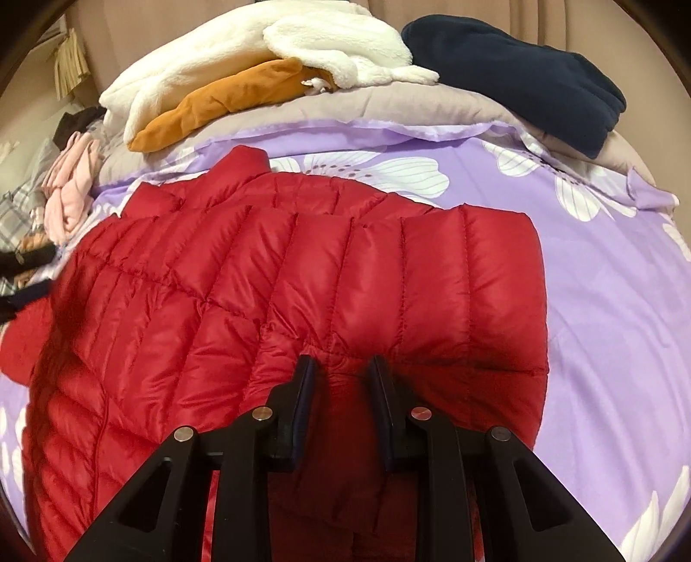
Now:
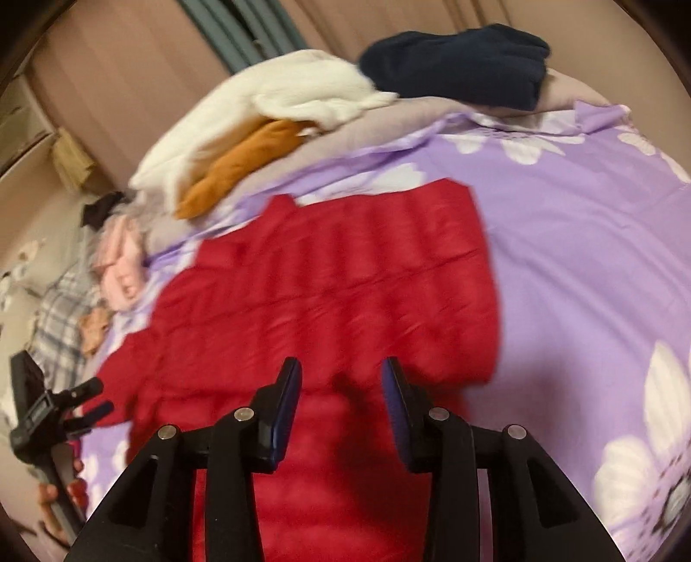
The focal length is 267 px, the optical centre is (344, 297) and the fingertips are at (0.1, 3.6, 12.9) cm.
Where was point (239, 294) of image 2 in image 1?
[157, 260]
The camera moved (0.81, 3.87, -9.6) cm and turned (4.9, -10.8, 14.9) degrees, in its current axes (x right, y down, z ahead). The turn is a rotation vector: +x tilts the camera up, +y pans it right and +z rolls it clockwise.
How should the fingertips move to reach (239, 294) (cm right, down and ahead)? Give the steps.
In image 1: (157, 260)
Lens distortion: too large to triangulate
Estimated depth ≈ 29.1 cm
Right of the camera ≈ -12.2 cm
Down from the camera ≈ -0.4 cm
Offset = (right, down, depth) - fingertips = (-12.2, -0.4, 29.1) - (0.1, 3.6, 12.9) = (-12.3, -4.0, 16.2) cm
If I closed now, would that point be between the fingertips? no
